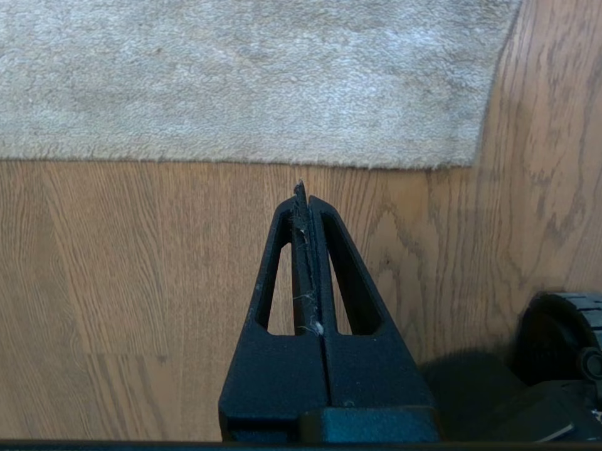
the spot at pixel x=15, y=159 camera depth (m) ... 0.439
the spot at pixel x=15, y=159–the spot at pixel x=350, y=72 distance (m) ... 0.384
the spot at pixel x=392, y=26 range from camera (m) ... 0.391
